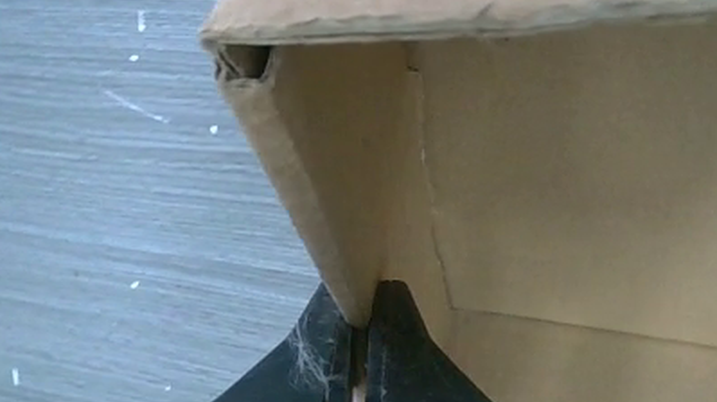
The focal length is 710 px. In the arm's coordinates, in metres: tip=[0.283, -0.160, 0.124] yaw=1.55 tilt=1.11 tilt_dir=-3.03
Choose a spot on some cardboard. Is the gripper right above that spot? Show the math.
Cardboard: pixel (622, 235)
Going straight down, the gripper lands at: (432, 322)
Gap right in the picture ≈ 0.061 m
Gap up in the picture ≈ 0.020 m
Picture right, in the arm's axes = (cos(yaw), sin(yaw)) = (cos(1.55), sin(1.55)) = (0.021, 1.000)
Picture up, in the arm's axes = (-sin(yaw), cos(yaw)) = (-1.000, 0.021)
Move = gap right * picture right + gap up * picture up = 0.061 * (0.021, 1.000) + 0.020 * (-1.000, 0.021) = (-0.019, 0.061) m
Goal = tip + move = (0.283, -0.160) + (-0.019, 0.061) = (0.264, -0.099) m
Distance to move = sqrt((-0.019)^2 + 0.061^2) = 0.064 m
Lined up (within 0.02 m)? 0.064 >= 0.02, so no
